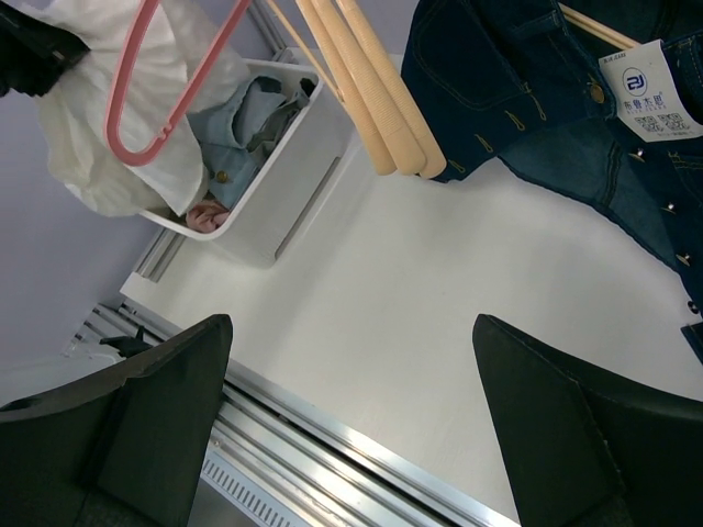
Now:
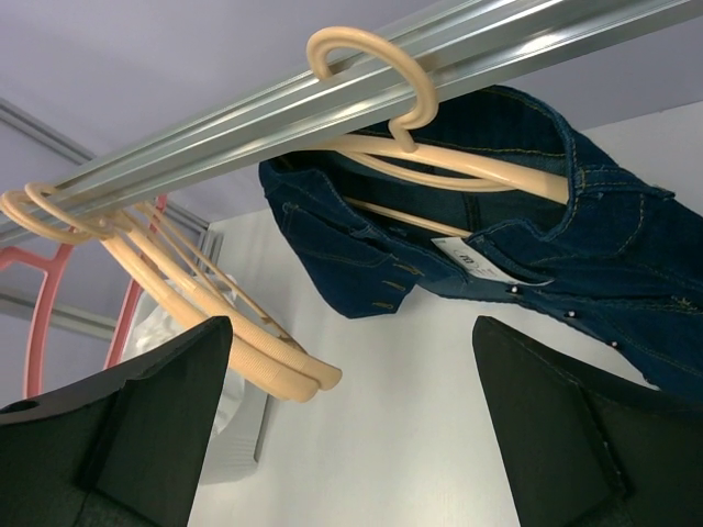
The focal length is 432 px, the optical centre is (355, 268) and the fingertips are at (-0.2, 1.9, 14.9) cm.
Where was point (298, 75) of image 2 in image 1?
out of view
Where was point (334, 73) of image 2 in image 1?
out of view
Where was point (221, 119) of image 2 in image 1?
out of view
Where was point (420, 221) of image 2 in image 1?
[597, 26]
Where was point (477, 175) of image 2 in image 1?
out of view
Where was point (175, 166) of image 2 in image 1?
out of view
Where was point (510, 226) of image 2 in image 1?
out of view
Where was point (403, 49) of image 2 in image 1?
out of view
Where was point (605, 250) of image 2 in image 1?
out of view
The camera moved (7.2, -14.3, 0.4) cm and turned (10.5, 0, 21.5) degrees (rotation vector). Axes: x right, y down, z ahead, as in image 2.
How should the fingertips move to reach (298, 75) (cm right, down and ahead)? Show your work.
In image 1: out of view, so can't triangulate
Depth by eye ≈ 22.2 cm
Right of the camera = (x - centre x) · depth / focal length = (298 - 355) · 22.2 / 432 = -2.9 cm
Down from the camera = (y - centre y) · depth / focal length = (75 - 268) · 22.2 / 432 = -9.9 cm
Offset = (right, down, depth) - fingertips = (-2.9, -9.9, 22.2) - (-0.2, 1.9, 14.9) = (-2.7, -11.8, 7.3) cm
If I closed now, would that point be between the fingertips? no
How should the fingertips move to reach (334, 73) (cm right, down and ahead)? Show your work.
In image 1: out of view, so can't triangulate
Depth by eye ≈ 20.8 cm
Right of the camera = (x - centre x) · depth / focal length = (334 - 355) · 20.8 / 432 = -1.0 cm
Down from the camera = (y - centre y) · depth / focal length = (73 - 268) · 20.8 / 432 = -9.4 cm
Offset = (right, down, depth) - fingertips = (-1.0, -9.4, 20.8) - (-0.2, 1.9, 14.9) = (-0.8, -11.3, 5.9) cm
If I closed now, would that point be between the fingertips? no
